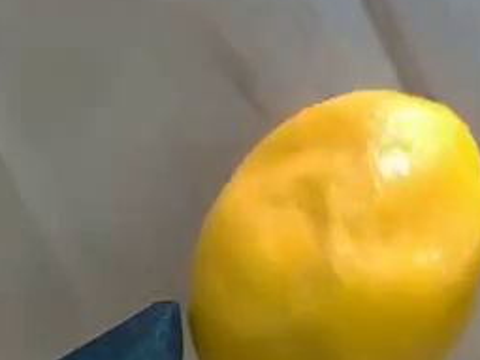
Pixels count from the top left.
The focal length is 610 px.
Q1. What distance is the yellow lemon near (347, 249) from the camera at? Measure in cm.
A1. 9.6 cm.

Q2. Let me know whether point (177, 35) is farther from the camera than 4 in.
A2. Yes.

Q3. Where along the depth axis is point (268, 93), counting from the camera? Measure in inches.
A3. 5.5 in.

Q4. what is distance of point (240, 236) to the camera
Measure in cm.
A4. 10.2 cm.

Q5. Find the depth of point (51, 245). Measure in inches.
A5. 5.5 in.

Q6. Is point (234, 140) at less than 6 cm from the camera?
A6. No.

